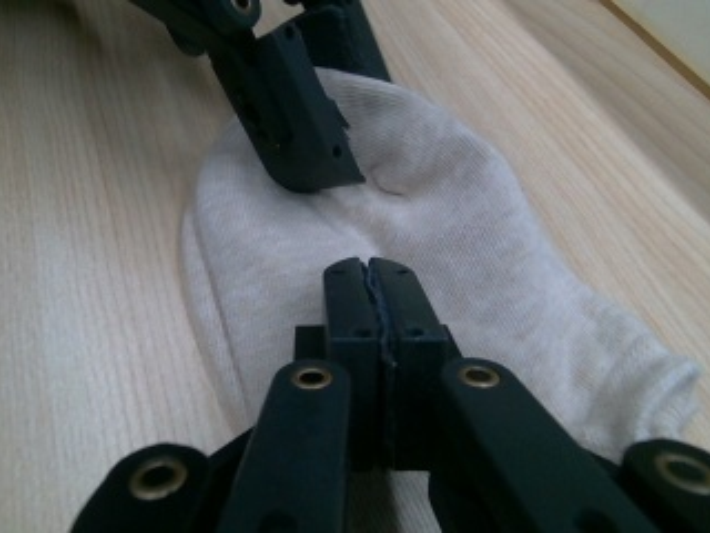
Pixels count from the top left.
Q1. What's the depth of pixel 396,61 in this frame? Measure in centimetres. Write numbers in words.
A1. Seventeen centimetres.

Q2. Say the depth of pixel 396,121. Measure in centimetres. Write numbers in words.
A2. Eleven centimetres.

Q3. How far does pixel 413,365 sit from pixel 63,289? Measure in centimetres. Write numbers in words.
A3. Nine centimetres.

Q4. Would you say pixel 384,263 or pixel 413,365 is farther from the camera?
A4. Pixel 384,263.

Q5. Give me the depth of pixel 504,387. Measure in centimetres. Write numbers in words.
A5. Six centimetres.

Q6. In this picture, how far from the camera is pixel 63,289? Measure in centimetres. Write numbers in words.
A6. Eleven centimetres.

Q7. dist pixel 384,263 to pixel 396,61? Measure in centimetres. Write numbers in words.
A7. Eleven centimetres.

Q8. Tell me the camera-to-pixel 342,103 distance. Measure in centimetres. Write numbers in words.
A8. Eleven centimetres.

